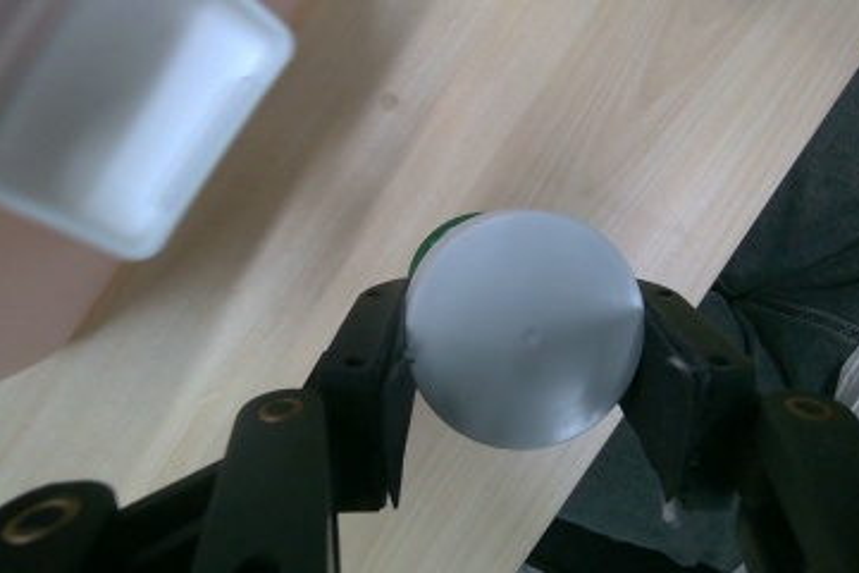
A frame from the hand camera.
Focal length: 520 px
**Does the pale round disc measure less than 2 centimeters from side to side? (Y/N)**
N

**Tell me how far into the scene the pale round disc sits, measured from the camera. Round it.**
~9 centimeters

